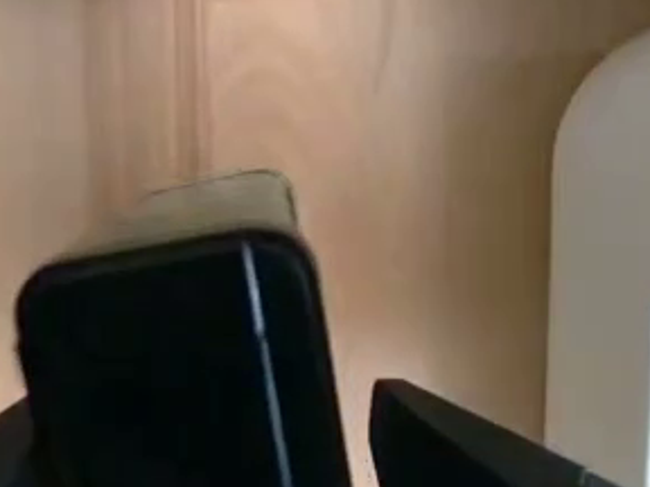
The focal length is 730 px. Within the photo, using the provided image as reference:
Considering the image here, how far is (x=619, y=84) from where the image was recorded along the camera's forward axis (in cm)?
13.8

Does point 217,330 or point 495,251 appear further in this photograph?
point 495,251

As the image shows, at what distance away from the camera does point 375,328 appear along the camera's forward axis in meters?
0.160

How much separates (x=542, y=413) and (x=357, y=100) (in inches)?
3.00

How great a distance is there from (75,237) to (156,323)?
3.71 inches

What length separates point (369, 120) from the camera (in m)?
0.153

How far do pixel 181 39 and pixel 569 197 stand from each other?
3.22 inches

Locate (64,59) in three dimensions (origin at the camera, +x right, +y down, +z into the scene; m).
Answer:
(-0.055, -0.039, 0.151)

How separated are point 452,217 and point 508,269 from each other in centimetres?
1.6

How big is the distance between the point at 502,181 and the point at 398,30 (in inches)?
1.41

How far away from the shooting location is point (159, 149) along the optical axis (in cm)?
15.5

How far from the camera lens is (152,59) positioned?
0.151m

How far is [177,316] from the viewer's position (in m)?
0.072

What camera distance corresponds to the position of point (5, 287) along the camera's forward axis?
0.160 m

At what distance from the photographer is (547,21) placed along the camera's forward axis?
151 mm

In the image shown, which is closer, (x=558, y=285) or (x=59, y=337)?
(x=59, y=337)

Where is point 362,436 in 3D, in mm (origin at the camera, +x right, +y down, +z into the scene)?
(8, 42, 164)

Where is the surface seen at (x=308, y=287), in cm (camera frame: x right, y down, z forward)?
(-0.2, 0.4, 7.4)

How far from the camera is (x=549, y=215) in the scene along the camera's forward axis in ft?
0.518

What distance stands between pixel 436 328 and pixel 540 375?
0.077 ft

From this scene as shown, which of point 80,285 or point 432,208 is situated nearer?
point 80,285
